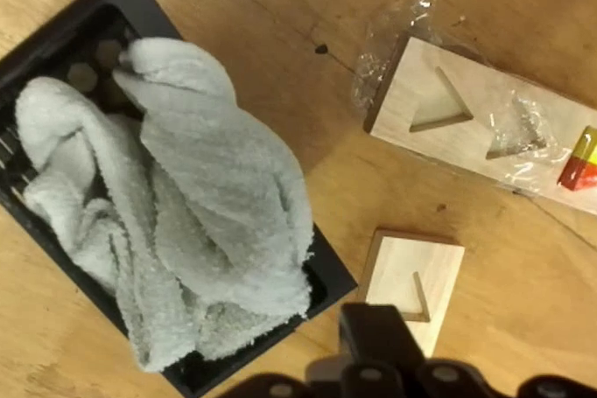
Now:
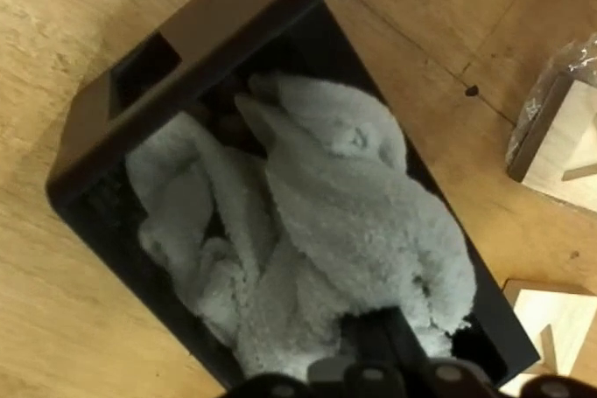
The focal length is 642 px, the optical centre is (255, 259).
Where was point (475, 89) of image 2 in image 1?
[324, 47]
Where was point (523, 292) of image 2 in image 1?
[385, 239]
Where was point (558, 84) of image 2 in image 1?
[398, 41]
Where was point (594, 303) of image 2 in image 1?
[459, 252]
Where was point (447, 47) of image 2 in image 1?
[293, 9]
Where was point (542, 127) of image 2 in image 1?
[385, 81]
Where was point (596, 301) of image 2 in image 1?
[461, 250]
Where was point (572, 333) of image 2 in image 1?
[440, 281]
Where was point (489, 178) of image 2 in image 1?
[348, 132]
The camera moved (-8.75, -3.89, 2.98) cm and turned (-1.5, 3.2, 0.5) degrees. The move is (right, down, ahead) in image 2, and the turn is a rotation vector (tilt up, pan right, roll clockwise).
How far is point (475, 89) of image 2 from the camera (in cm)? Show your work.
Match in image 1: (324, 47)
Lens distortion: small
Without the rotation = (324, 47) rotated by (1.5, -3.2, -0.5) degrees = (286, 29)
Shift in x = 286 - 475 = -189 px
Pixels from centre = 286 - 255 = 31 px
Depth = (focal length · move right - pixels from centre · move ahead) / shift = (642 · (-8.75) - 31 · 2.98) / (-189) = (-5617.5 - 92.38) / (-189) = -5709.88 / (-189) = 30.2 cm
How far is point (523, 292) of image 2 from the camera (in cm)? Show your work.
Match in image 1: (385, 239)
Lens distortion: small
Without the rotation = (385, 239) rotated by (1.5, -3.2, -0.5) degrees = (348, 221)
Shift in x = 348 - 523 = -175 px
Pixels from centre = 348 - 255 = 93 px
Depth = (focal length · move right - pixels from centre · move ahead) / shift = (642 · (-8.75) - 93 · 2.98) / (-175) = (-5617.5 - 277.14) / (-175) = -5894.64 / (-175) = 33.7 cm
